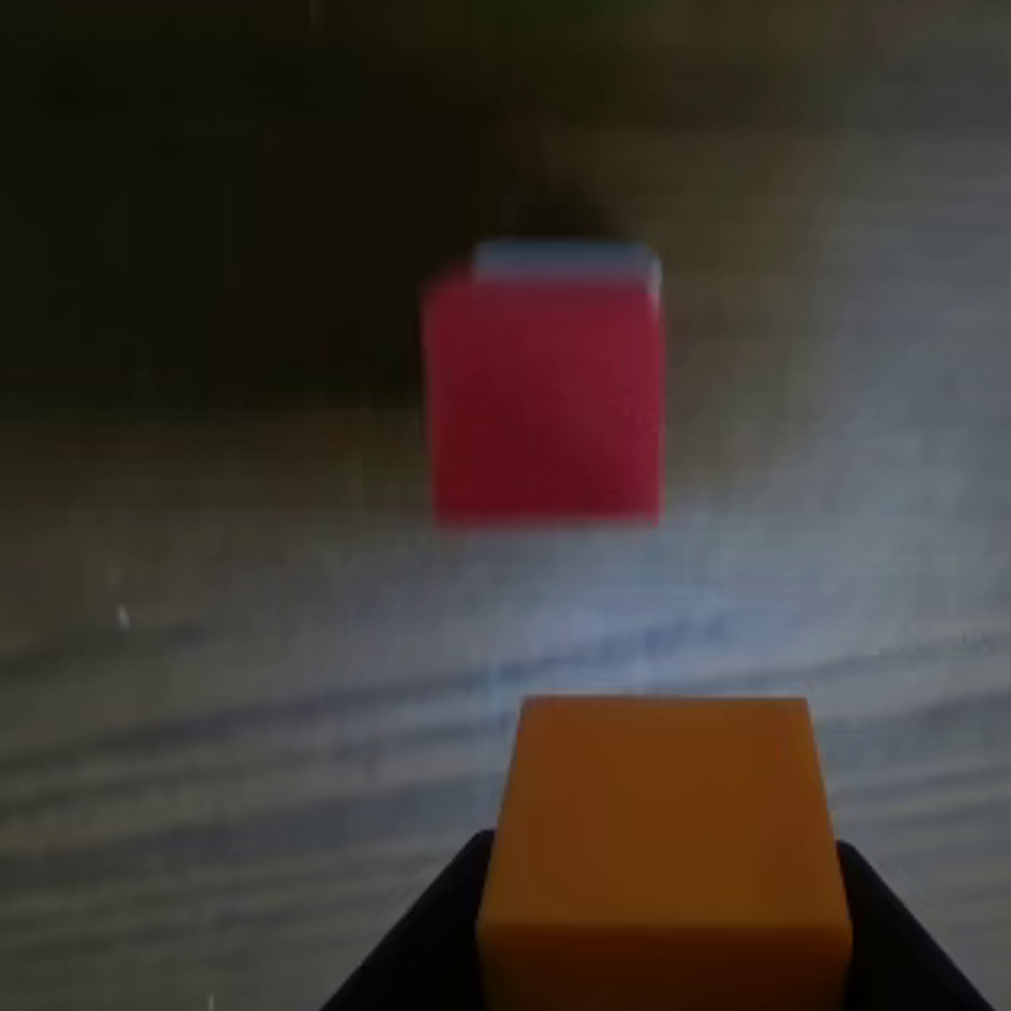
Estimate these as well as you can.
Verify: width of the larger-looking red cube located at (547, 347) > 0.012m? yes
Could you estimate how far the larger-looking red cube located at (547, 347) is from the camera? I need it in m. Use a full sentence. From the viewpoint of this photo, the larger-looking red cube located at (547, 347) is 0.108m away.
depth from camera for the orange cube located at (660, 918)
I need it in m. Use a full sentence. Relative to the camera, the orange cube located at (660, 918) sits at a depth of 0.071m.
